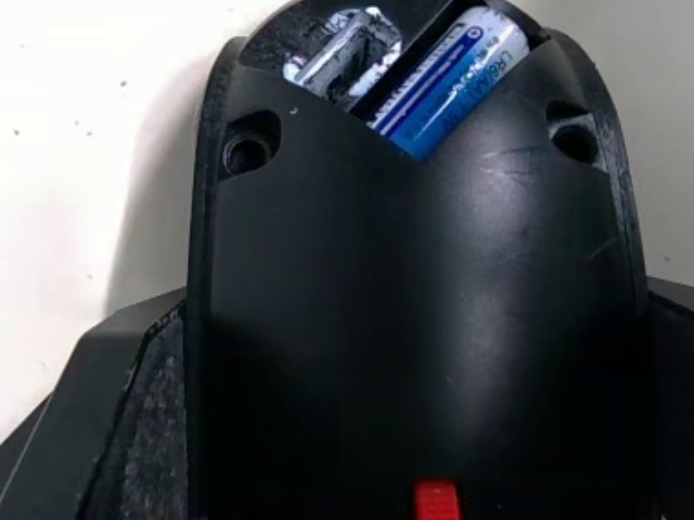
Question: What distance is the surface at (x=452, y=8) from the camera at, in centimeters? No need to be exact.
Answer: 9cm.

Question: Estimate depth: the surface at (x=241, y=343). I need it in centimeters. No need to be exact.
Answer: 8cm.

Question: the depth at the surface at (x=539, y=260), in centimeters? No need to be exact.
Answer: 8cm.

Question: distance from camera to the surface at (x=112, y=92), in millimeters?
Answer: 118mm.

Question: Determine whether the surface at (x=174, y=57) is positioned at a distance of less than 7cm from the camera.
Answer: No.

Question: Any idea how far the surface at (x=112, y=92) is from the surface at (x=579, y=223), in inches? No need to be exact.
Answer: 3in.

